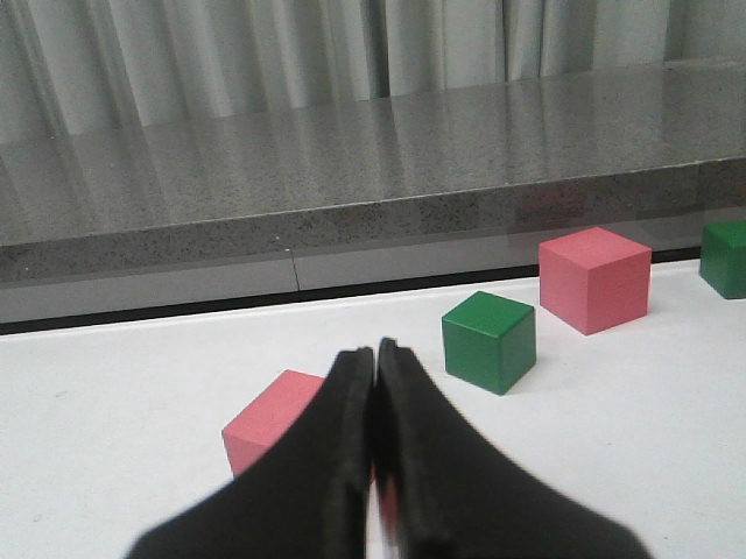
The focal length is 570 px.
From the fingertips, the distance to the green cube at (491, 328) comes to 28.5 centimeters.
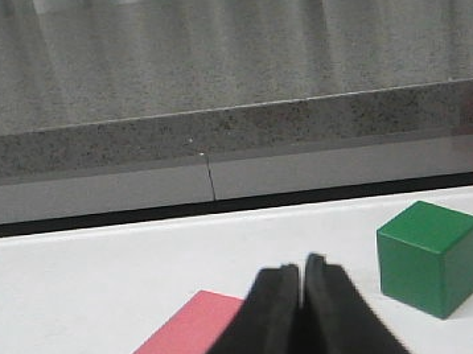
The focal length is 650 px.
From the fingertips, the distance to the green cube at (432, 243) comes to 28.5 centimeters.
